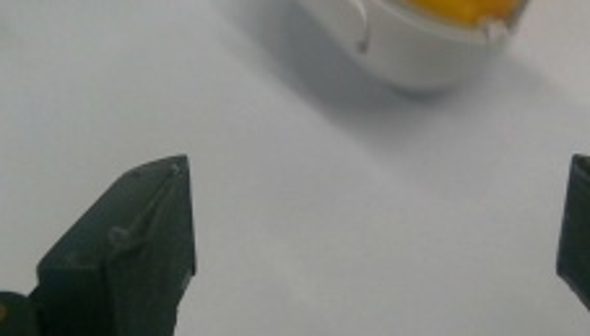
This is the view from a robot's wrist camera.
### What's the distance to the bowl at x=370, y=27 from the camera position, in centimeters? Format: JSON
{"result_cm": 21.3}

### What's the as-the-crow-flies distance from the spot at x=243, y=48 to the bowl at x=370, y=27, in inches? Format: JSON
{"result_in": 3.3}

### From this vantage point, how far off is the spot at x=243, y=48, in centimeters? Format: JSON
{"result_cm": 27.8}

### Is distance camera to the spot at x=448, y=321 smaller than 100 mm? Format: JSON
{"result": false}

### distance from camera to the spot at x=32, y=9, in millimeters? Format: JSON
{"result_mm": 306}

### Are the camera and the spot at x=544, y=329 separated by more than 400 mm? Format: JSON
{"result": false}

